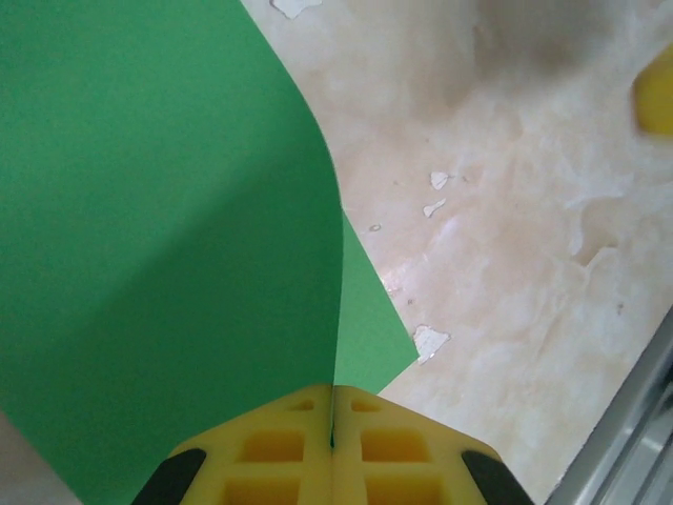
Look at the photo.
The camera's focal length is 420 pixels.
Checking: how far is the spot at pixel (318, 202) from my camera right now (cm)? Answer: roughly 12.5 centimeters
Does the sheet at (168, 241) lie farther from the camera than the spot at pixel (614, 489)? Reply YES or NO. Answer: NO
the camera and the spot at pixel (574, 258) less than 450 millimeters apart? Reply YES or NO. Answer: YES
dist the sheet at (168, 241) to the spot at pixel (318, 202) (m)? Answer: roughly 0.044 meters
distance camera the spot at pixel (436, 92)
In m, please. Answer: roughly 0.145 meters
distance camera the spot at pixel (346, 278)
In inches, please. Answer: roughly 5.1 inches
